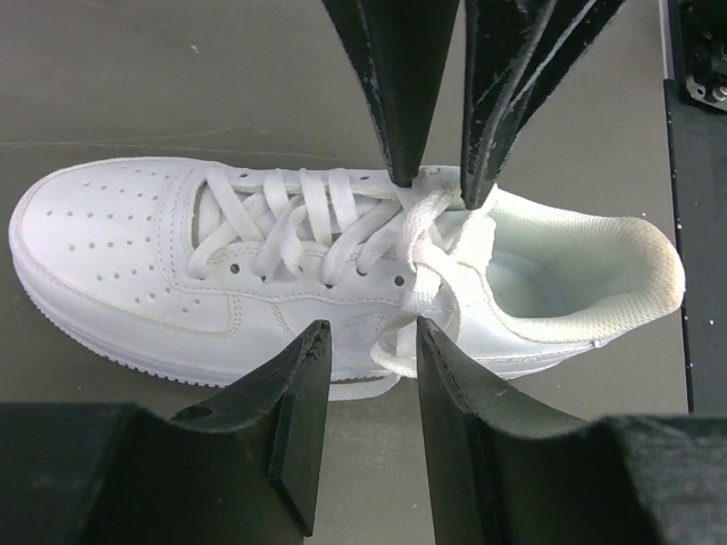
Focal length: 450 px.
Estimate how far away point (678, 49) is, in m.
0.410
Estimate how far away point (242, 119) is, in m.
0.274
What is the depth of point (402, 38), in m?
0.121
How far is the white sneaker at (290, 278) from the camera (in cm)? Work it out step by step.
Actual size ≈ 27.1 cm
Endpoints: (17, 270), (681, 291)
Size in the image = √((681 - 17)² + (291 - 270)²) = 664 px
Distance from the camera = focal length · actual size / size in the image = 450 · 27.1 / 664 = 18.4 cm
